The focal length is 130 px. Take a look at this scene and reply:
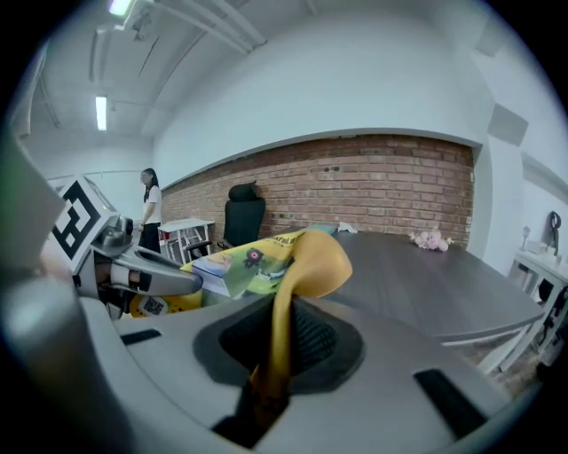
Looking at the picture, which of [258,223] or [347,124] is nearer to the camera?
[347,124]

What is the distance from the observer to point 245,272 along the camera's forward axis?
0.168 metres

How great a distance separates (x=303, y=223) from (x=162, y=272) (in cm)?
99.6

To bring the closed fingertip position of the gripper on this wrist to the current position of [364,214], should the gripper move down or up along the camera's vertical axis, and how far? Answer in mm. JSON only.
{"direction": "up", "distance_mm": 142}

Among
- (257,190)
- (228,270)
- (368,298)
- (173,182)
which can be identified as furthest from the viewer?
(173,182)

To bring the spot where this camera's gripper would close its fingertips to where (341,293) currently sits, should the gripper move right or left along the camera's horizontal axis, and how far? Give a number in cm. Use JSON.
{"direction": "right", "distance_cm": 14.8}

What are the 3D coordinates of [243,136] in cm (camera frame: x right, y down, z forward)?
(-35.9, -79.9, 101.4)

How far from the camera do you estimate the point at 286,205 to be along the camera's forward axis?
1.101m

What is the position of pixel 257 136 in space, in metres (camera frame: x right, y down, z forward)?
(-0.217, -0.731, 0.953)

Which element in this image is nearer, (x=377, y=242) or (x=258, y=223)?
(x=377, y=242)

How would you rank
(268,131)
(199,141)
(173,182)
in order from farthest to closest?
1. (173,182)
2. (199,141)
3. (268,131)

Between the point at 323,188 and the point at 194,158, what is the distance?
5.342ft

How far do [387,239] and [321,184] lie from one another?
0.573 m

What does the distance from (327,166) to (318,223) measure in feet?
1.400

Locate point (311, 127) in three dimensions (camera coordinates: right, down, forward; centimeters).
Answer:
(17.6, -66.6, 76.0)

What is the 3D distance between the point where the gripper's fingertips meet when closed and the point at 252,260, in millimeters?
74

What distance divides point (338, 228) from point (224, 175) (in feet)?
4.304

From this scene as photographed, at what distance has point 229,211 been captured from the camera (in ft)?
4.047

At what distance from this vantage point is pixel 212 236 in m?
1.677

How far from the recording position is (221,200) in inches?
57.84

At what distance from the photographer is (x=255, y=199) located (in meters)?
1.101

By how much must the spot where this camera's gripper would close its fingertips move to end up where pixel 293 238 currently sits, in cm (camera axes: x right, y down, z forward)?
(1.8, -3.8, 6.9)

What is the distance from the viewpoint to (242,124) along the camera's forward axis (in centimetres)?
99.5

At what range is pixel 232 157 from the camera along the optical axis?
1.156 meters

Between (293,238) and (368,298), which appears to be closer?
(293,238)

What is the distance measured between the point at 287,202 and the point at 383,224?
73.6cm

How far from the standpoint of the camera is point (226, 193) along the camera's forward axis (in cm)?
140.8
